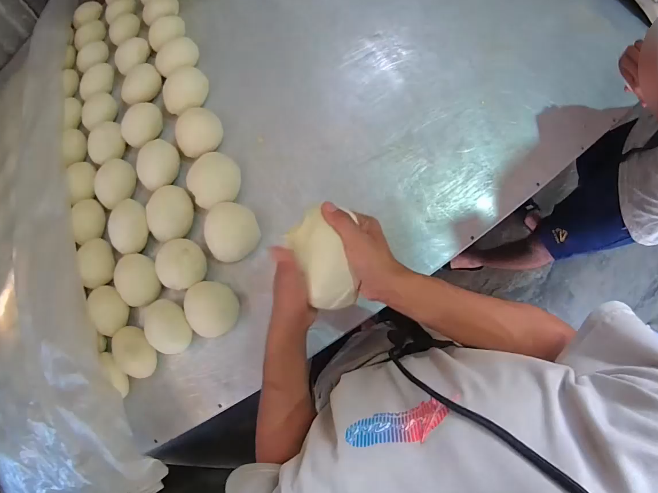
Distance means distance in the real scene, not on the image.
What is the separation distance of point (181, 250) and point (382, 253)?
1.005ft

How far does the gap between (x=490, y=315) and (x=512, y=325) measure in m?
0.03

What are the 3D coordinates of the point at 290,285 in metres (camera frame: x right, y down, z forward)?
(-0.041, 0.041, 0.374)

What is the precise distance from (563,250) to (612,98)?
0.39 meters

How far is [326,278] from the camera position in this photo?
0.38m

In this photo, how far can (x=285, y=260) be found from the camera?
37.1 centimetres

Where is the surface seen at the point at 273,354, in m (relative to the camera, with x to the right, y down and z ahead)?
(-0.066, 0.124, 0.391)

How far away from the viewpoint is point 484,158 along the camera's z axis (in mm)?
533

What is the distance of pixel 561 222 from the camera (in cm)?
72.2

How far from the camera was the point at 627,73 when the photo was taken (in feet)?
1.11

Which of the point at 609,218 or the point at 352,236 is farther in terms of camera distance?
the point at 609,218

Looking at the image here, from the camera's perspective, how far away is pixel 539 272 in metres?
1.25

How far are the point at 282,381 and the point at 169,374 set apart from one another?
25.7 cm

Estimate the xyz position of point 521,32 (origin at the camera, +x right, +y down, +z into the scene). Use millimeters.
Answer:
(392, -453, 559)

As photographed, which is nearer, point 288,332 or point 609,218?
point 288,332

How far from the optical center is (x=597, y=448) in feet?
0.41

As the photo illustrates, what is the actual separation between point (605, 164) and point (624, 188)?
0.09 meters

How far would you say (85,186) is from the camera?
52.4 cm

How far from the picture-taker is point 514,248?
3.143 ft

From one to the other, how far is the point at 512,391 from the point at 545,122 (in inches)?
21.63
